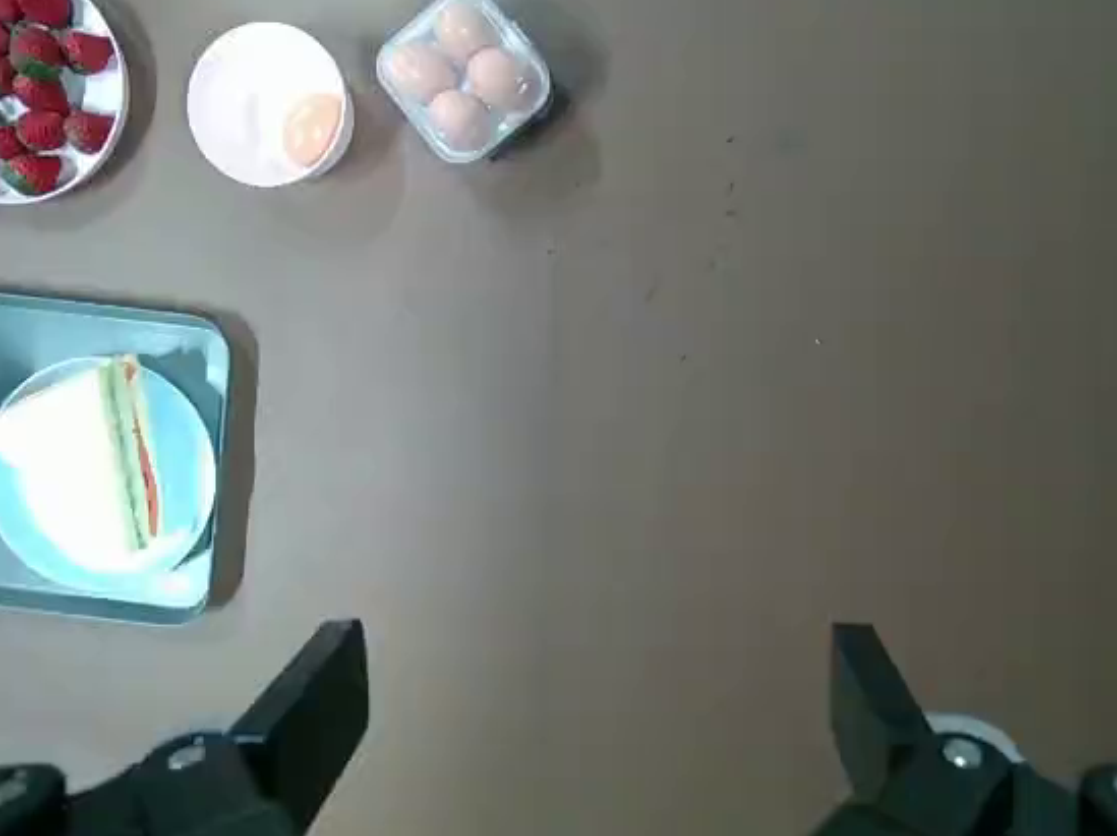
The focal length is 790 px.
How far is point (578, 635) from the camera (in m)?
0.63
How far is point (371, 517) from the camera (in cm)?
62.8
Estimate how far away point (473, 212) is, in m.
0.61
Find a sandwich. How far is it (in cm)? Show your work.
Location: (78, 446)
Endpoints: (56, 385), (133, 553)
Size in the image = sqrt((133 - 56)^2 + (553 - 385)^2) = 185 px
Real size ≈ 13.6 cm
Distance = focal length * real size / size in the image = 790 * 13.6 / 185 = 58.1 cm
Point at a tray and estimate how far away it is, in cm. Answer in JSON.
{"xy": [41, 332], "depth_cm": 62.7}
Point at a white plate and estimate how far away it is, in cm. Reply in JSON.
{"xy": [104, 90], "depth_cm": 61.3}
